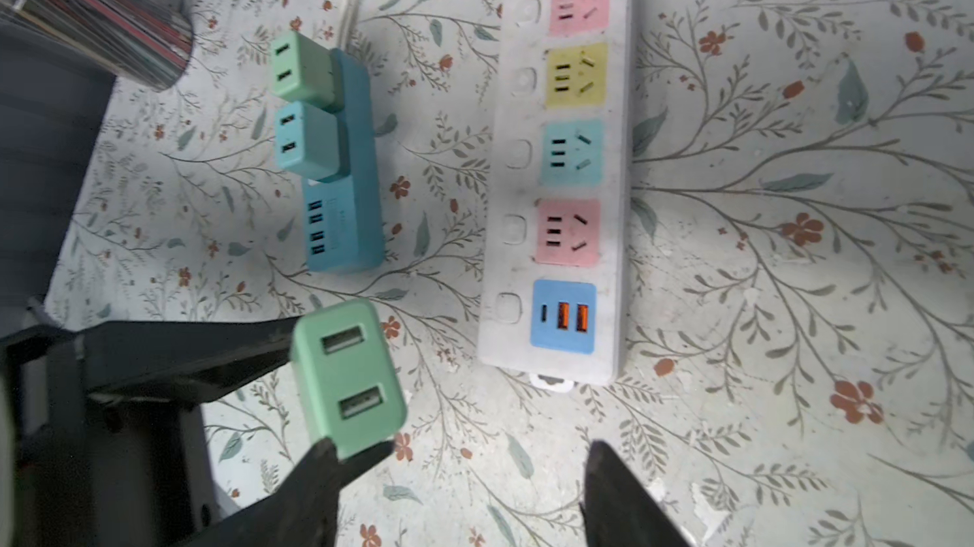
**If a robot misplaced the white power strip located at 623,104 onto the blue socket bar located at 342,185's location, which direction in the image fixes it, left or right?**
Right

**Which arrow key, right or left, moves a cursor on this image from the blue socket bar located at 342,185 toward the white power strip located at 623,104?**
Right

